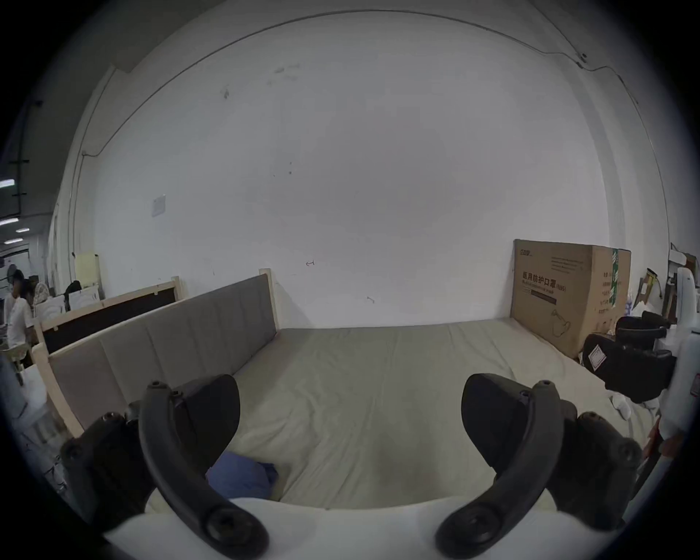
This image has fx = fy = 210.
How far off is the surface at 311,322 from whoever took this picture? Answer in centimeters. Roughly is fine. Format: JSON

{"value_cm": 121}

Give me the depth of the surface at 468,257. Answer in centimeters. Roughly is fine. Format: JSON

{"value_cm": 105}

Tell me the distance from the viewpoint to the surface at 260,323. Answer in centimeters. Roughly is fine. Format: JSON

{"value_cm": 99}

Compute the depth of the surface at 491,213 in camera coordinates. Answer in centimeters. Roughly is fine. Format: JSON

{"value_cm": 98}

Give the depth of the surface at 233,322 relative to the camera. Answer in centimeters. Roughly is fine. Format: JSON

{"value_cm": 77}

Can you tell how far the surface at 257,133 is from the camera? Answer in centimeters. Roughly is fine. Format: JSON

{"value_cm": 102}

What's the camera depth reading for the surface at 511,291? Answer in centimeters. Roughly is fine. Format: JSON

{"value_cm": 105}

